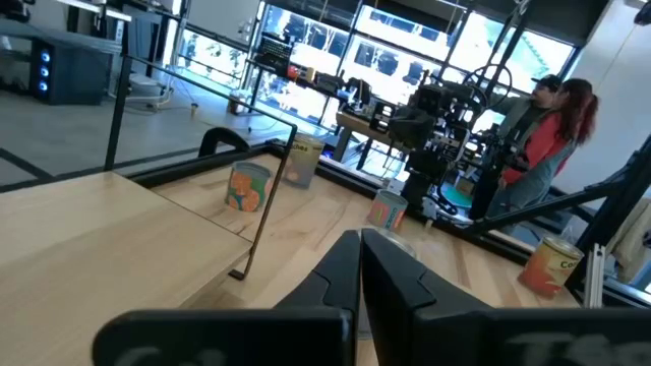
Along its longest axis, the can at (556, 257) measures 11cm.
